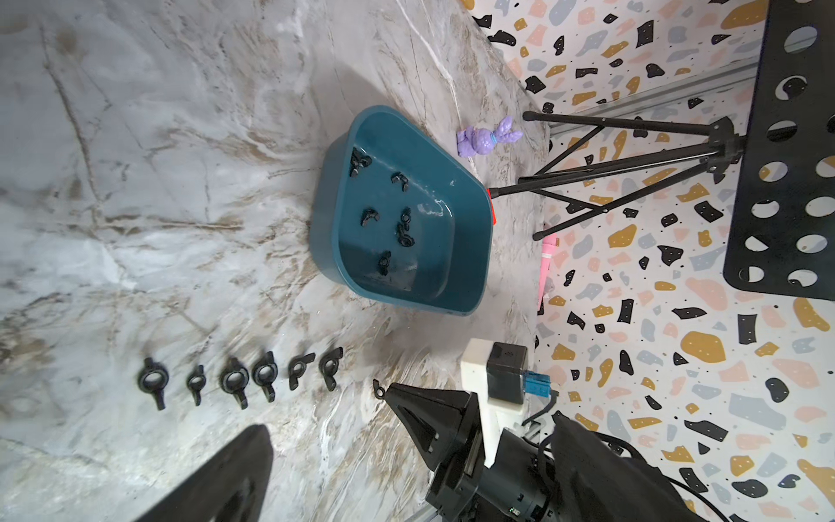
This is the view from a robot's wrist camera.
Prompt: To line the hand up with the purple toy at (476,140), how far left or right, and how far up or down? A rough figure will do. Tell me briefly.
Response: Just 0.09 m to the right and 0.06 m up.

Prompt: Along the approach direction, how far is the purple toy at (476,140) past the fingertips? A rough figure will do. Answer in a sentence.
Response: The purple toy at (476,140) is 0.39 m ahead.

